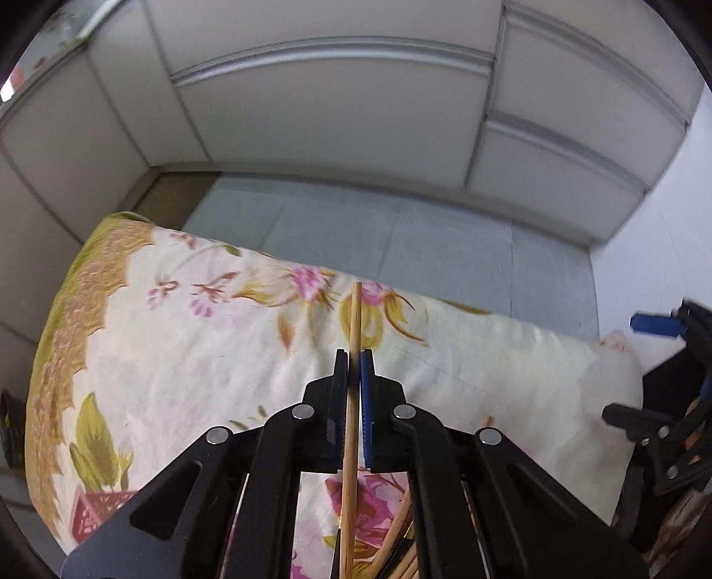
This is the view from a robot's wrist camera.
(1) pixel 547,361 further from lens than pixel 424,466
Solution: yes
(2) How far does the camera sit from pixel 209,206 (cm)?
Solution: 72.9
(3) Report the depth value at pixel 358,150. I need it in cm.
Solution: 55.5
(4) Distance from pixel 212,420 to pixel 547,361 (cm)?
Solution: 27.1
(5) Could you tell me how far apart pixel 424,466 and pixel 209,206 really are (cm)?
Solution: 87.4
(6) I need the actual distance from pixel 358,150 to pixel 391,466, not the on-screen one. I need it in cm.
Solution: 60.9
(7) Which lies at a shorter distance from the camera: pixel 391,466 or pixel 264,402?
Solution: pixel 391,466
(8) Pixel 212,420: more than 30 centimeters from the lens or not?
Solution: no
